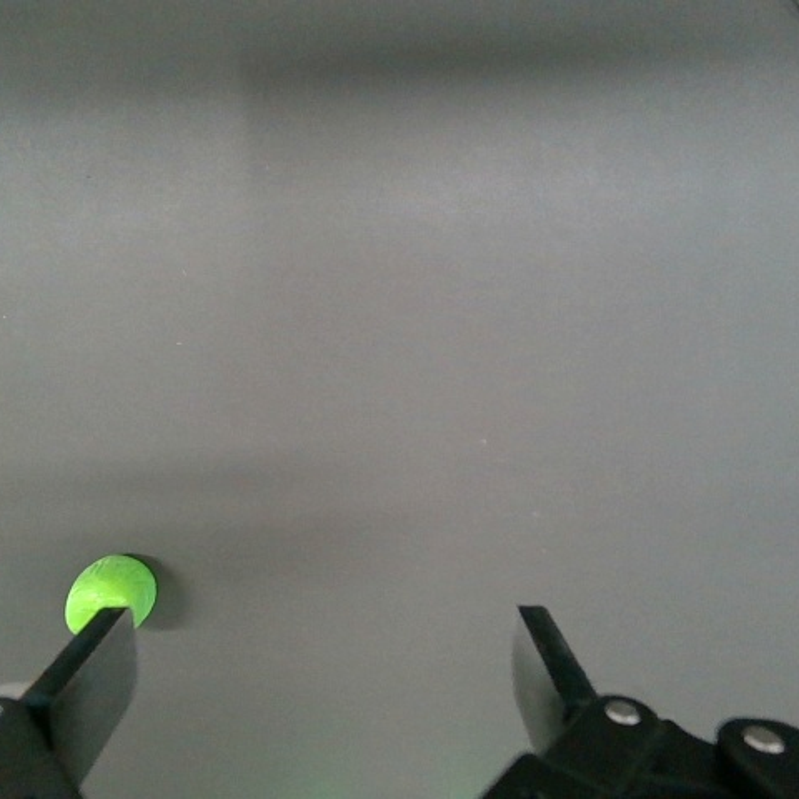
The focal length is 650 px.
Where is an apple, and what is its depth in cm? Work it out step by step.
Pixel: (109, 590)
Edge pixels: (66, 596), (157, 588)
Size in the image = sqrt((157 - 66)**2 + (596 - 588)**2) = 91 px
Actual size ~ 8.2 cm
Distance from the camera = focal length * actual size / size in the image = 650 * 8.2 / 91 = 58.6 cm
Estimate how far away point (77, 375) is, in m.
0.60
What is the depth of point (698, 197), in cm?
54.6
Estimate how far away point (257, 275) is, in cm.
57.4
